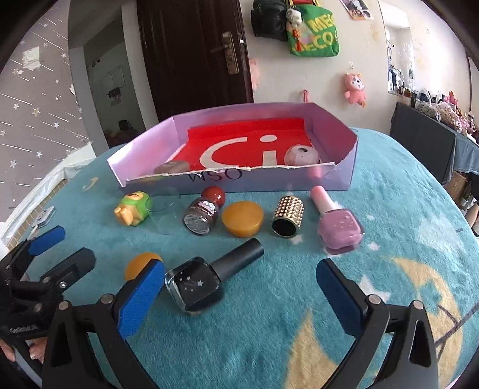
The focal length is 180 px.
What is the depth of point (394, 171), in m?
0.206
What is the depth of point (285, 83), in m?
0.995
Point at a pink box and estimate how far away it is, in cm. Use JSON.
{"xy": [133, 162], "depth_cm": 25.4}
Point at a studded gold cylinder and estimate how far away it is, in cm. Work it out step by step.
Position in the image: (290, 209)
Edges: (282, 237), (293, 196)
Span in pixels = sqrt((293 - 282)**2 + (237 - 196)**2) = 42 px
Real span ~ 3.7 cm
Depth = focal length * real span / span in pixels = 180 * 3.7 / 42 = 15.9 cm
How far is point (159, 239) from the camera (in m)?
0.170
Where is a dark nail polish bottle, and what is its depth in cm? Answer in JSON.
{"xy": [193, 284], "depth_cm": 11.0}
